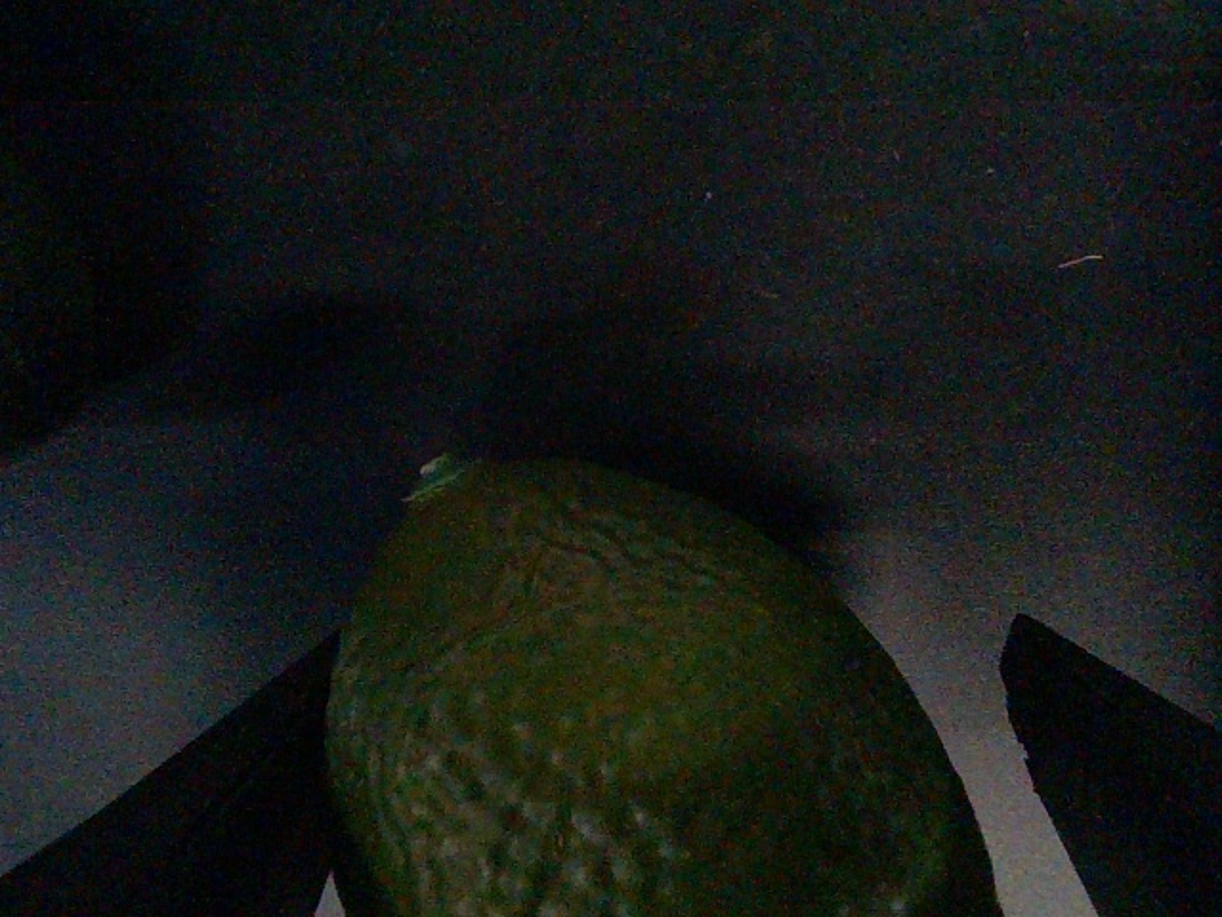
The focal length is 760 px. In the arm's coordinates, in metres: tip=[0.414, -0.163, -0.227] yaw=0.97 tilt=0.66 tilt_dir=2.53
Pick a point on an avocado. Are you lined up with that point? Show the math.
Avocado: pixel (631, 767)
Going straight down, the gripper lands at: (671, 637)
Gap right in the picture ≈ -0.007 m
Gap up in the picture ≈ -0.007 m
Picture right, in the arm's axes = (cos(yaw), sin(yaw)) = (cos(0.97), sin(0.97)) = (0.565, 0.825)
Picture up, in the arm's axes = (-sin(yaw), cos(yaw)) = (-0.825, 0.565)
Move = gap right × picture right + gap up × picture up = -0.007 × (0.565, 0.825) + (-0.007) × (-0.825, 0.565) = (0.002, -0.010) m
Goal = tip + move = (0.414, -0.163) + (0.002, -0.010) = (0.416, -0.173) m
Distance to move = √(0.002² + (-0.010)²) = 0.010 m
Lined up (within 0.02 m)? 0.010 < 0.02, so yes
